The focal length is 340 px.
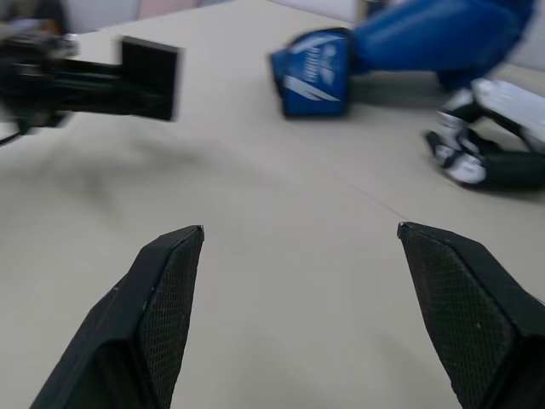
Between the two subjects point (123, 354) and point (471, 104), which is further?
point (471, 104)

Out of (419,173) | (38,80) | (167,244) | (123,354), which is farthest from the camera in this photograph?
(419,173)

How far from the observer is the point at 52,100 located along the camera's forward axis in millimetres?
241

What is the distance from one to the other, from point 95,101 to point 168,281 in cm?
23.1

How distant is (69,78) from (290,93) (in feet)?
0.654

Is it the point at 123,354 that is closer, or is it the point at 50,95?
the point at 123,354

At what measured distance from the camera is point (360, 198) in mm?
280

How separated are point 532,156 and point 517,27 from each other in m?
0.155

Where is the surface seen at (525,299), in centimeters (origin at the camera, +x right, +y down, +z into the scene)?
(4.8, 1.8, 6.1)

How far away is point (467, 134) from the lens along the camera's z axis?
0.934 feet

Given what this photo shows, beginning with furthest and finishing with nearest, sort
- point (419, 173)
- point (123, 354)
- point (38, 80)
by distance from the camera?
point (419, 173), point (38, 80), point (123, 354)

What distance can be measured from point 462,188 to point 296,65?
0.650 feet

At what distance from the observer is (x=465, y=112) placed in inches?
10.94

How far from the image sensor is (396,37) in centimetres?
33.2

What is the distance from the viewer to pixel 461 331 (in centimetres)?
7.0

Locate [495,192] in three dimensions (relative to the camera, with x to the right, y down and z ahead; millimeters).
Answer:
(198, -9, 287)

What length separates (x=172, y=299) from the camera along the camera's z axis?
0.072 metres

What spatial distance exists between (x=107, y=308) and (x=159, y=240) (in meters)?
0.023

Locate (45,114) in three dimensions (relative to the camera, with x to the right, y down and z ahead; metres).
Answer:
(-0.167, -0.066, 0.252)

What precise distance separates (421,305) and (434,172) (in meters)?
0.251

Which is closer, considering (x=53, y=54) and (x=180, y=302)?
(x=180, y=302)

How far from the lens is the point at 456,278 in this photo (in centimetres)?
7.1

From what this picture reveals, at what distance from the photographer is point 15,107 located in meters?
0.235
